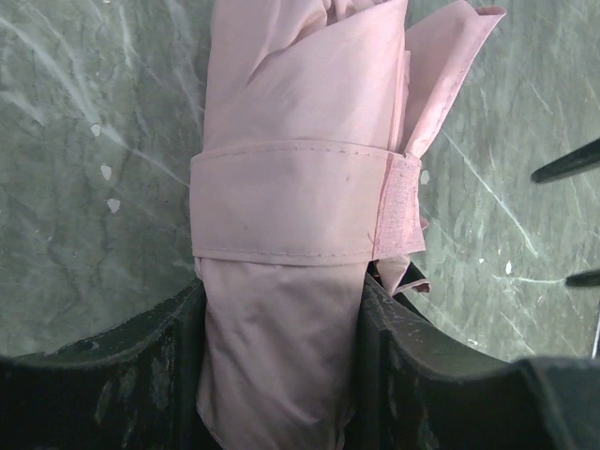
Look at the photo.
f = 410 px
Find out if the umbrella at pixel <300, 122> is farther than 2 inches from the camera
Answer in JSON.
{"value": true}
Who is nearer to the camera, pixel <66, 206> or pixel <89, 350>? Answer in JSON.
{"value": "pixel <89, 350>"}
